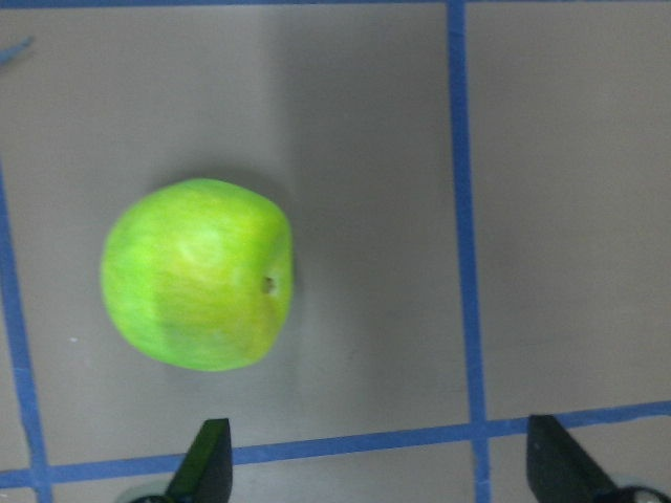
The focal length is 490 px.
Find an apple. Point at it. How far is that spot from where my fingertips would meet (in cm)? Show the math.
Where the fingertips would meet: pixel (376, 427), depth ≈ 16.0 cm
Apple: pixel (171, 285), depth ≈ 19.5 cm
Ahead = object depth − fingertip depth = 19.5 − 16.0 = 3.5 cm
Right of the fingertips ≈ -7.9 cm
Down from the fingertips ≈ -4.5 cm
Distance = √(ahead² + right² + down²) = √(3.5² + (-7.9)² + (-4.5)²) = 9.7 cm
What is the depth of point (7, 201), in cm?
23.9
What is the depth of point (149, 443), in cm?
25.9
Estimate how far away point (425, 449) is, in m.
0.276
